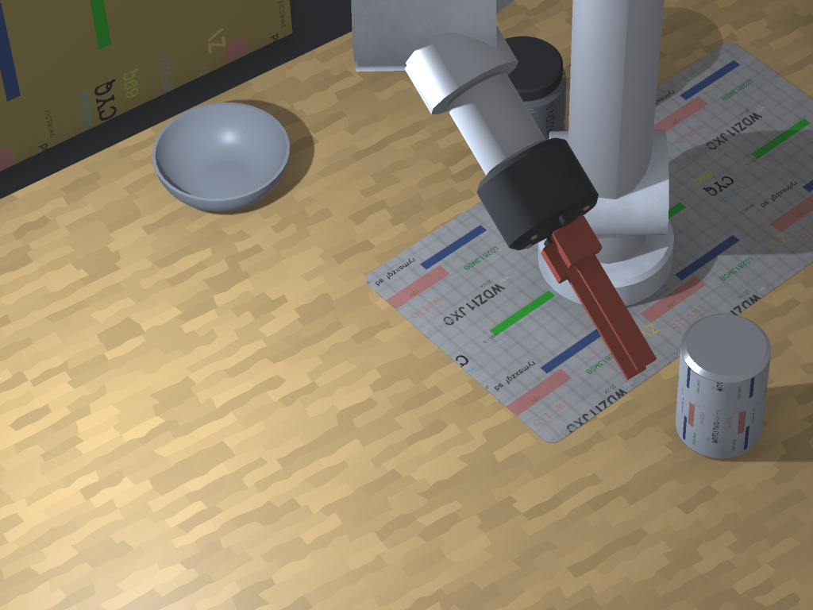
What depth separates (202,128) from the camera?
2399 millimetres

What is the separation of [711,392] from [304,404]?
0.36 meters

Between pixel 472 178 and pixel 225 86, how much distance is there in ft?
4.79

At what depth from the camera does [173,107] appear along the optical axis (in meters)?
3.76

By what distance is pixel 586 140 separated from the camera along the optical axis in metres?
2.12

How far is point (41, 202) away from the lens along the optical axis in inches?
93.56

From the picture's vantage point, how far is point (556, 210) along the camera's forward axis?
5.730ft

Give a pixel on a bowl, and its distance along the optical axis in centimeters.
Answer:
(221, 156), 240.1 centimeters

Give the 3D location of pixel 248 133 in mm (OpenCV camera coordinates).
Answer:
(-150, -163, 2400)

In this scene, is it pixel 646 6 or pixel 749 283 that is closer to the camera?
pixel 646 6

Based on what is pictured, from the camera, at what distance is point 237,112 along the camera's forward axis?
239.5 cm

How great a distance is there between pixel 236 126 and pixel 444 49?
66.4cm

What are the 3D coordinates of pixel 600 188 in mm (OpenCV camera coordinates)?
(166, -100, 2170)

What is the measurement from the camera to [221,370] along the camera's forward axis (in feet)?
7.33

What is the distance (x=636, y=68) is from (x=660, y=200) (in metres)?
0.19

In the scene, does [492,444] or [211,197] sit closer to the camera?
[492,444]

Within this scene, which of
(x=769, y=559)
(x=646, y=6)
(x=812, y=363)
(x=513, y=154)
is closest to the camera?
(x=513, y=154)

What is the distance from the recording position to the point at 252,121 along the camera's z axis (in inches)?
94.27
